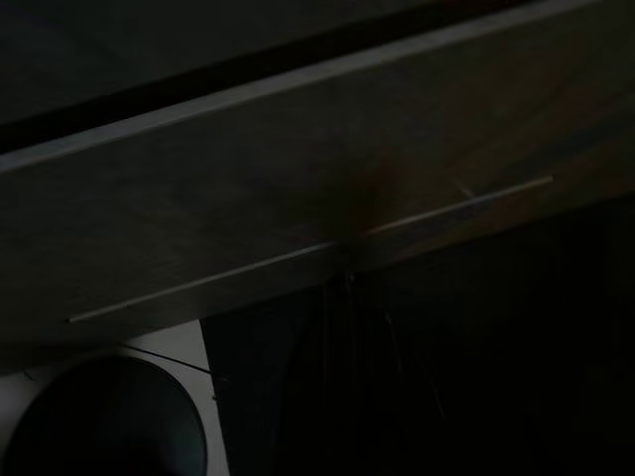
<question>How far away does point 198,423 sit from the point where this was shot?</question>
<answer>about 0.625 m</answer>
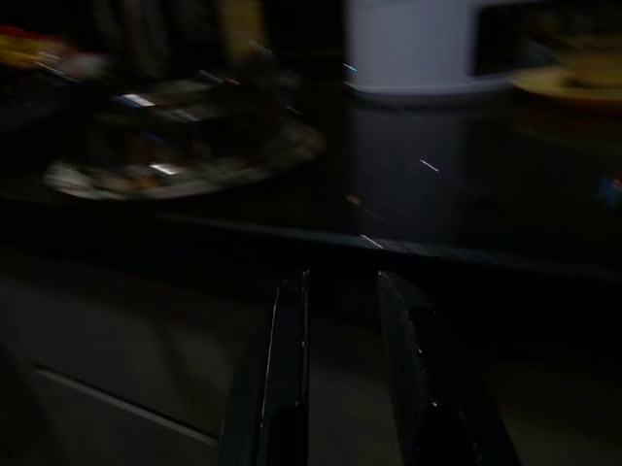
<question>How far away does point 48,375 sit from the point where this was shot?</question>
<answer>about 0.446 m</answer>
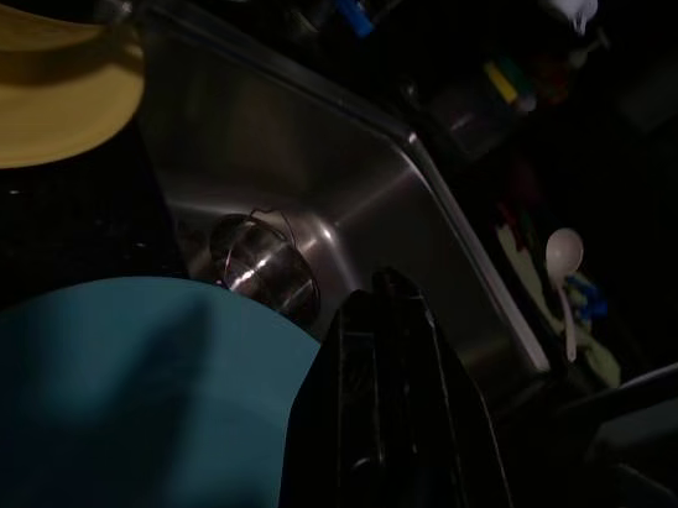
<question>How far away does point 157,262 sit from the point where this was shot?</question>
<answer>about 0.196 m</answer>
